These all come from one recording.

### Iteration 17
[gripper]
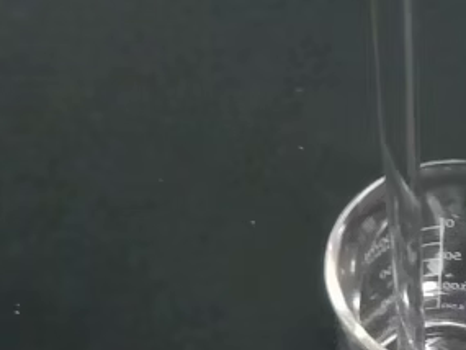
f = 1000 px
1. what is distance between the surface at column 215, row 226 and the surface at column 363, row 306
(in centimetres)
A straight line from the surface at column 215, row 226 to the surface at column 363, row 306 would be 10.3 cm long.

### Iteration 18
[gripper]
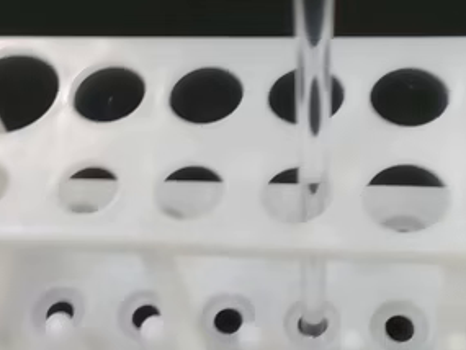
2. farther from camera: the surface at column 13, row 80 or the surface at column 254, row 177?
Of the surface at column 13, row 80 and the surface at column 254, row 177, the one sitting further away is the surface at column 13, row 80.
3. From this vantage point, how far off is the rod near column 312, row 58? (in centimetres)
The distance between the lens and the rod near column 312, row 58 is 28.6 cm.
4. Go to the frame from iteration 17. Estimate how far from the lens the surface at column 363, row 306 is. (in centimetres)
Measured from the camera, the surface at column 363, row 306 is 30.4 cm away.
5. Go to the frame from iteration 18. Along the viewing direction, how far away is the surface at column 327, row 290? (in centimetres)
From where the picture was taken, the surface at column 327, row 290 is about 34.1 cm away.
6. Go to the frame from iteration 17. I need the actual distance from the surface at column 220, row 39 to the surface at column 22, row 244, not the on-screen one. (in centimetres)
The distance from the surface at column 220, row 39 to the surface at column 22, row 244 is 13.2 cm.
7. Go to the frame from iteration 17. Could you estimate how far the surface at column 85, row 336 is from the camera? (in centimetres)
The z-distance from the camera to the surface at column 85, row 336 is 36.9 cm.
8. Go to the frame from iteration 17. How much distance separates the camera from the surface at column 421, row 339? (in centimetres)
The surface at column 421, row 339 has a depth from the camera of 32.4 cm.
